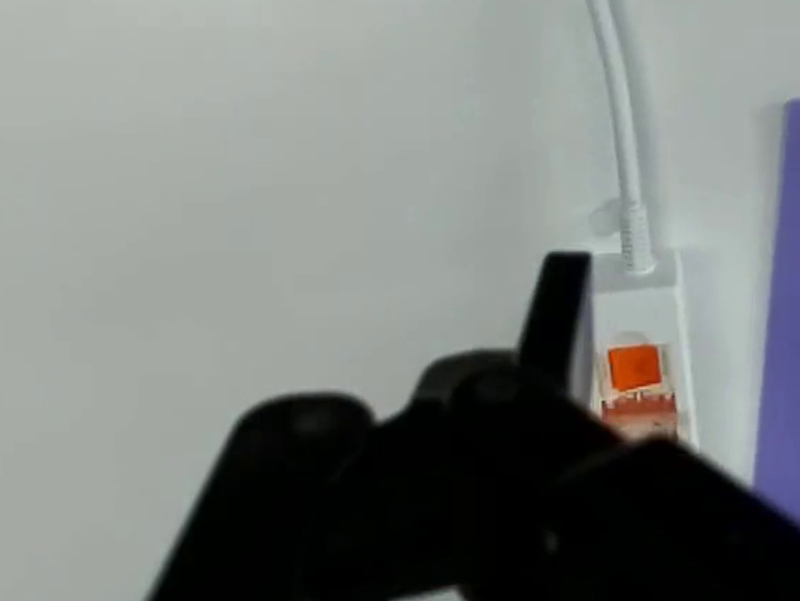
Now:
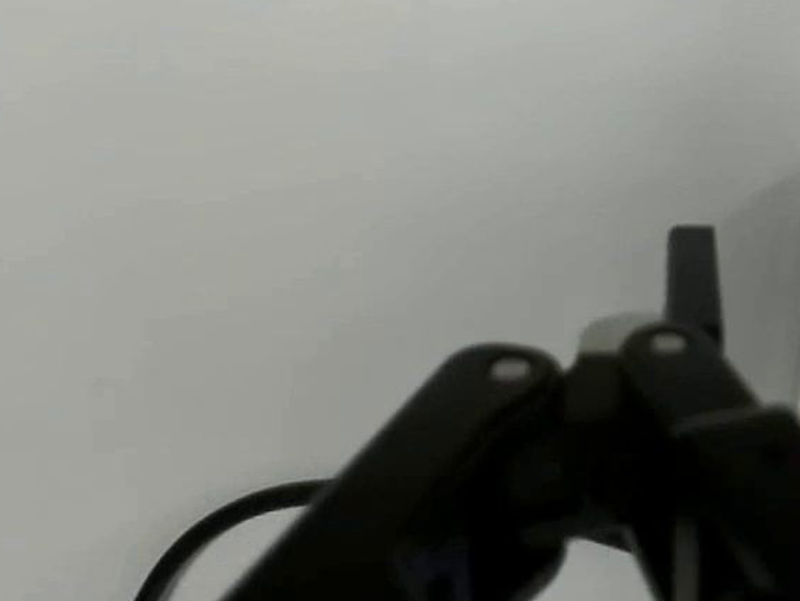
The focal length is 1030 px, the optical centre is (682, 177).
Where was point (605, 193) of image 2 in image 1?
[456, 307]
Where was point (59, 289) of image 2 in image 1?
[132, 447]
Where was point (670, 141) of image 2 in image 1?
[485, 270]
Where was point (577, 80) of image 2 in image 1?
[419, 250]
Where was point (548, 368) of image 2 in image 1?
on the gripper
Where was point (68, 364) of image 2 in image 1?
[150, 489]
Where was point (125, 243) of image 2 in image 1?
[166, 410]
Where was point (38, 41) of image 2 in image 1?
[74, 307]
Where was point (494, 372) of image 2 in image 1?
on the gripper
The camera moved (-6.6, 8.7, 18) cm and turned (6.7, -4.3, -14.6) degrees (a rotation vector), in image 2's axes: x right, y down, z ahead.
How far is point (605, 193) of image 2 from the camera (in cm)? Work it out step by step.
Match in image 1: (456, 307)
Lens distortion: small
With the camera's turn undone = (456, 307) rotated by (-6.7, 4.3, 14.6) degrees = (491, 375)
Parallax in y = 375 - 193 = 182 px
Pixels from centre = 375 - 177 = 198 px
Depth = (focal length * move down - pixels from centre * move ahead) / parallax = (1030 * 8.7 - 198 * 18) / 182 = (8961 - 3564) / 182 = 5397 / 182 = 29.7 cm
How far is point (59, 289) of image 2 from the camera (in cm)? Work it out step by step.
Match in image 1: (132, 447)
Lens distortion: small
With the camera's turn undone = (132, 447) rotated by (-6.7, 4.3, 14.6) degrees = (149, 427)
Parallax in y = 427 - 289 = 138 px
Pixels from centre = 427 - 177 = 250 px
Depth = (focal length * move down - pixels from centre * move ahead) / parallax = (1030 * 8.7 - 250 * 18) / 138 = (8961 - 4500) / 138 = 4461 / 138 = 32.3 cm
